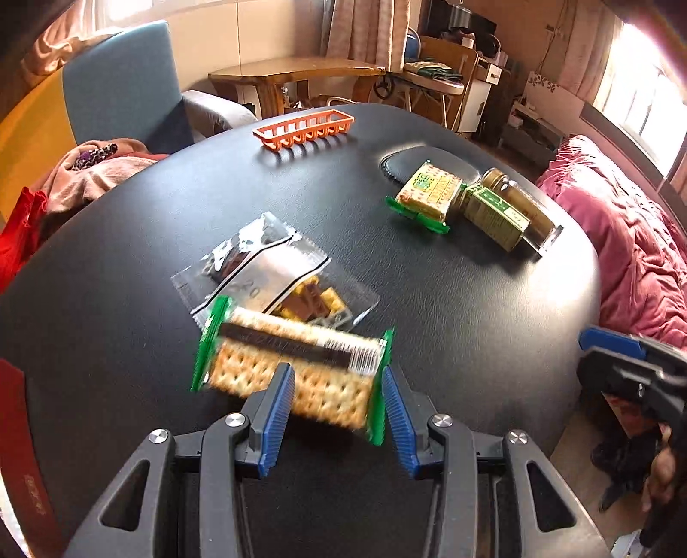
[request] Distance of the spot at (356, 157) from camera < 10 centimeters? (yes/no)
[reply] no
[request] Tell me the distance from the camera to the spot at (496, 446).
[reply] 6.5 centimeters
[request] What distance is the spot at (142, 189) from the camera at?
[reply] 25.2 centimeters
